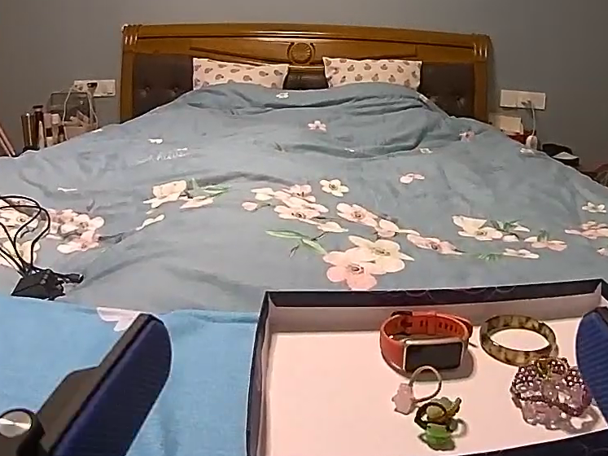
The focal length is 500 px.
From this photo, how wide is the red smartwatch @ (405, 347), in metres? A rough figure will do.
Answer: About 0.06 metres across.
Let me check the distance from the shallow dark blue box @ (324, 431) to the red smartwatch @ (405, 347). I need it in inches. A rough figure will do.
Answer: About 3 inches, straight-line.
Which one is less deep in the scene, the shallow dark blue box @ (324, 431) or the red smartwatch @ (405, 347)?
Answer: The shallow dark blue box.
